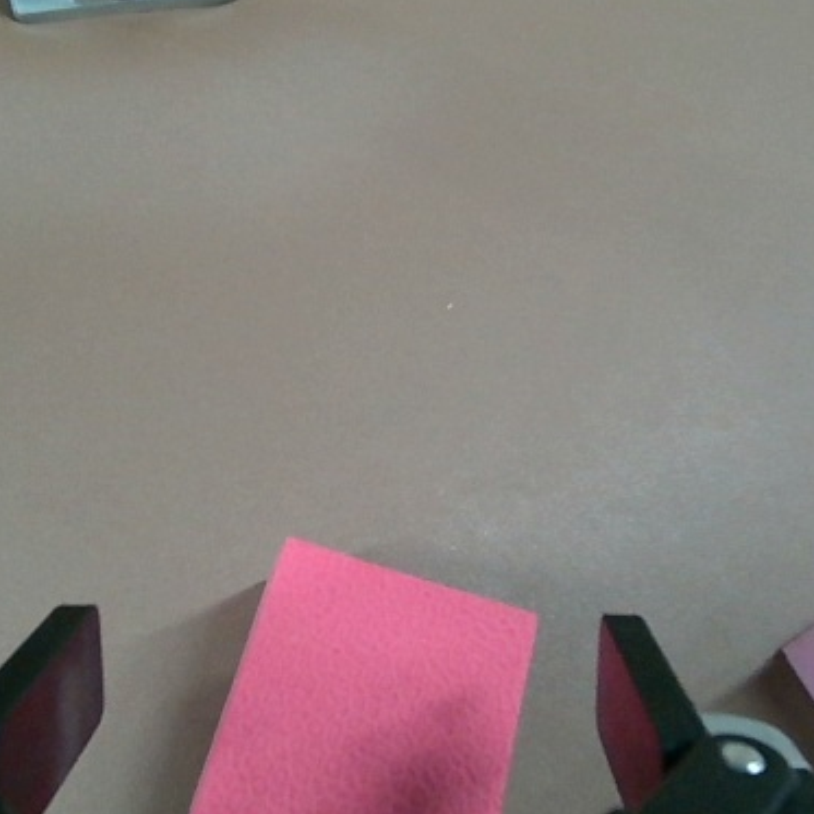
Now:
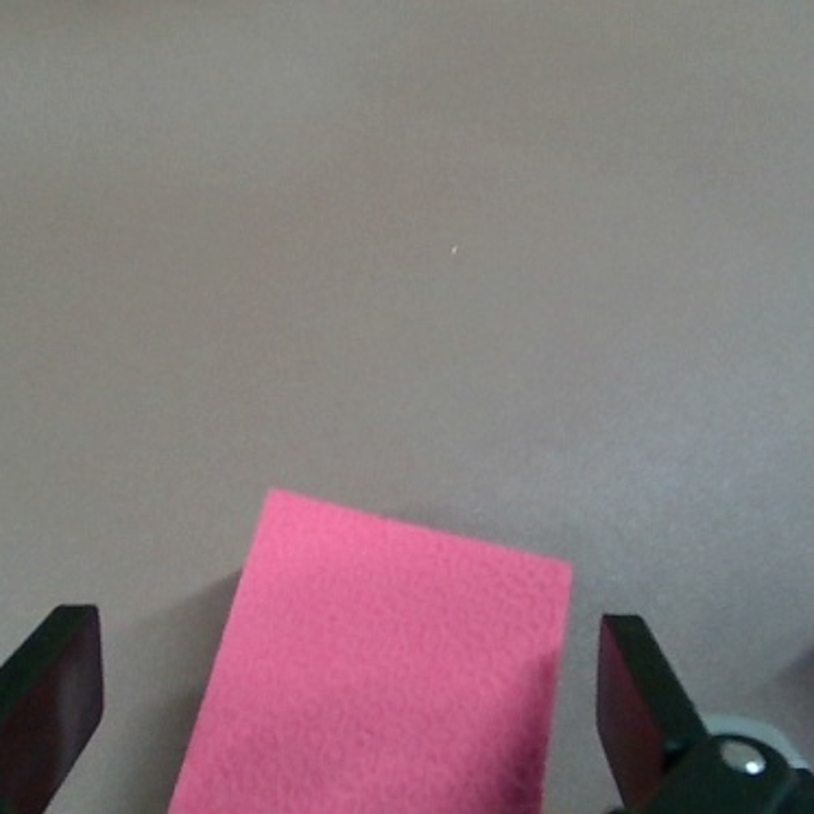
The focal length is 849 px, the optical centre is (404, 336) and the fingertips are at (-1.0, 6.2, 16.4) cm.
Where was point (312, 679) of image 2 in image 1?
[317, 703]
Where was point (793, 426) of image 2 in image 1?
[739, 485]
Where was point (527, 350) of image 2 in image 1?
[508, 403]
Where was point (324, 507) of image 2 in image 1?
[333, 555]
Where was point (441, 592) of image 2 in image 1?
[427, 634]
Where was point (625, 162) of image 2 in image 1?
[608, 230]
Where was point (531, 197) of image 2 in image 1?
[521, 259]
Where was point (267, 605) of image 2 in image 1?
[281, 638]
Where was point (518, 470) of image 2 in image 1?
[494, 513]
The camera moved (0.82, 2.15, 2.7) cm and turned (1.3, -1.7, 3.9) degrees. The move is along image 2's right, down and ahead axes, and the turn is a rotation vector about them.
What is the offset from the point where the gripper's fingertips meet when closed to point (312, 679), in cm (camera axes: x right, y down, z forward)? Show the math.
In image 1: (317, 703)
Lens distortion: small
Without the rotation = (317, 703) rotated by (-1.3, 1.7, -3.9) degrees = (368, 730)
Disparity in x = 368 - 312 = 56 px
Pixels from centre = 368 - 404 = -36 px
Depth = (focal length · move right - pixels from centre · move ahead) / disparity = (849 · 0.82 - (-36) · 2.7) / 56 = (696.18 - (-97.2)) / 56 = 793.38 / 56 = 14.2 cm
Right of the camera = (x - centre x) · depth / focal length = (312 - 404) · 14.2 / 849 = -1.5 cm
Down from the camera = (y - centre y) · depth / focal length = (679 - 336) · 14.2 / 849 = 5.7 cm
From the fingertips = (right, down, depth) - fingertips = (-1.5, 5.7, 14.2) - (-1.0, 6.2, 16.4) = (-0.5, -0.5, -2.2) cm
Between the fingers? yes
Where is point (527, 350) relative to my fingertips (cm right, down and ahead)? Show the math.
In image 1: (508, 403)
Lens distortion: small
Without the rotation = (508, 403) rotated by (-1.3, 1.7, -3.9) degrees = (539, 415)
Disparity in y = 415 - 350 = 65 px
Pixels from centre = 415 - 336 = 79 px
Depth = (focal length · move down - pixels from centre · move ahead) / disparity = (849 · 2.15 - 79 · 2.7) / 65 = (1825.35 - 213.3) / 65 = 1612.05 / 65 = 24.8 cm
Right of the camera = (x - centre x) · depth / focal length = (527 - 404) · 24.8 / 849 = 3.6 cm
Down from the camera = (y - centre y) · depth / focal length = (350 - 336) · 24.8 / 849 = 0.4 cm
From the fingertips = (right, down, depth) - fingertips = (3.6, 0.4, 24.8) - (-1.0, 6.2, 16.4) = (4.6, -5.8, 8.4) cm
Between the fingers? no
